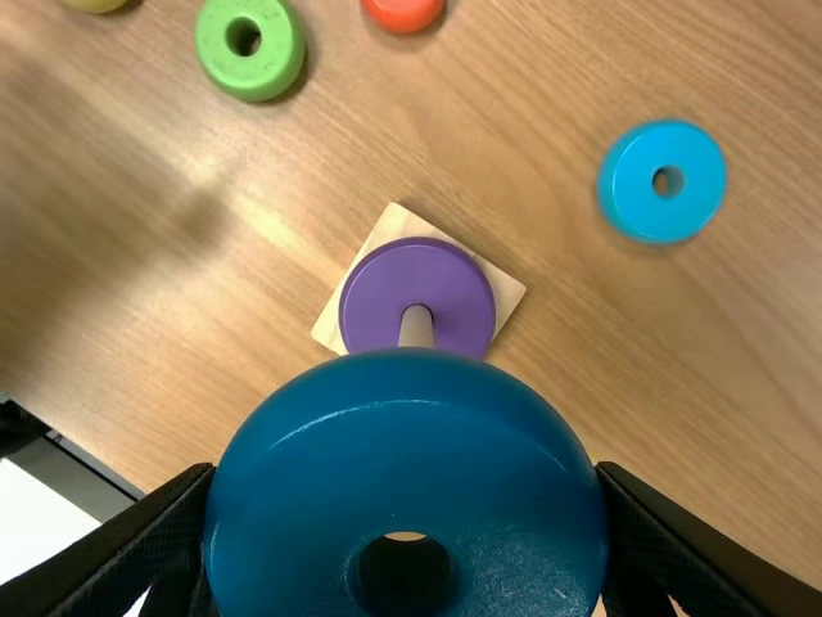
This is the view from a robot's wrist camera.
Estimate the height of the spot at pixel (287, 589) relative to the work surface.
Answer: Its height is 8.3 in.
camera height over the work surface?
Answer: It's 10.9 in up.
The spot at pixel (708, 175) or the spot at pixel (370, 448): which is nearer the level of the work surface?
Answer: The spot at pixel (708, 175) is lower.
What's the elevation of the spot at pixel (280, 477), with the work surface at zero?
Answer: It's 8.3 in up.
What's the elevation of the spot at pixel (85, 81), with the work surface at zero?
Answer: It's 0.0 in up.
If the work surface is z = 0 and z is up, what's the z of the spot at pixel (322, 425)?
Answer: Its height is 8.3 in.
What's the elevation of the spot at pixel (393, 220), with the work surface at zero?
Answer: It's 0.8 in up.
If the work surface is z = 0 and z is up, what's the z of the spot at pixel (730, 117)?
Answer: It's 0.0 in up.
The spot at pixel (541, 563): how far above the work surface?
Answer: It's 8.2 in up.
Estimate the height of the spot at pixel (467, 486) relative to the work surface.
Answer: It's 8.3 in up.
